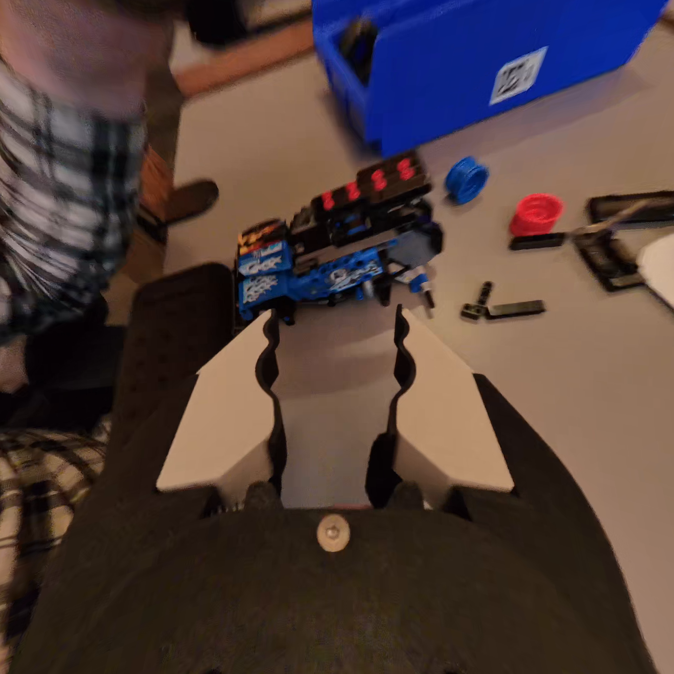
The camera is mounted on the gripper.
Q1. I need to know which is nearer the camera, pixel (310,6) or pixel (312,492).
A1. Pixel (312,492).

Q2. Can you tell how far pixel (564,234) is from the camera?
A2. Roughly 22 cm.

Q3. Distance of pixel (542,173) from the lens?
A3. Roughly 26 cm.

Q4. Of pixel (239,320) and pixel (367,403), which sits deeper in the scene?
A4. Pixel (239,320).

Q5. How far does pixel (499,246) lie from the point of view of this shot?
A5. Roughly 23 cm.

